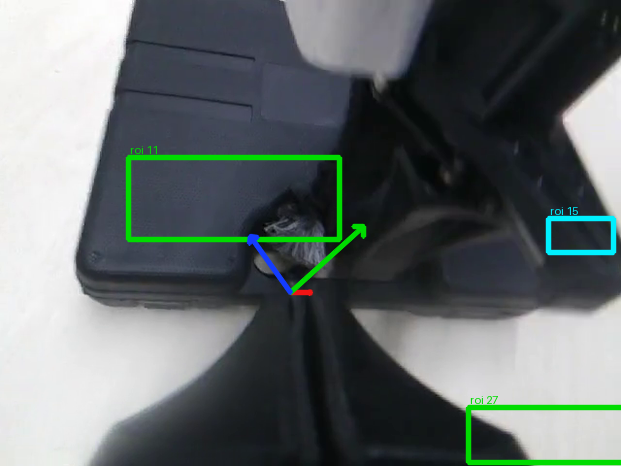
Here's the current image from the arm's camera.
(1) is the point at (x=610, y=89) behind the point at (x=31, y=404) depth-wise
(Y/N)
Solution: Y
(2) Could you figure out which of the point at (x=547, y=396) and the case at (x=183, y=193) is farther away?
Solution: the point at (x=547, y=396)
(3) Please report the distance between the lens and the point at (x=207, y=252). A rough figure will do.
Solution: 24 centimeters
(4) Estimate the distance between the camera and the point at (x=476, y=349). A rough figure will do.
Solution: 31 centimeters
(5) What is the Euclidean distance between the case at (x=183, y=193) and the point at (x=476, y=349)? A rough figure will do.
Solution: 21 centimeters
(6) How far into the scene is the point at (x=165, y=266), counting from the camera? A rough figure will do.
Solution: 23 centimeters
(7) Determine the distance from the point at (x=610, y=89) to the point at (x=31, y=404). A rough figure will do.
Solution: 52 centimeters
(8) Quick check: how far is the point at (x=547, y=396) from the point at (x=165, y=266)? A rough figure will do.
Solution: 25 centimeters
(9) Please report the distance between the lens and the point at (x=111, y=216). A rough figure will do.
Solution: 24 centimeters
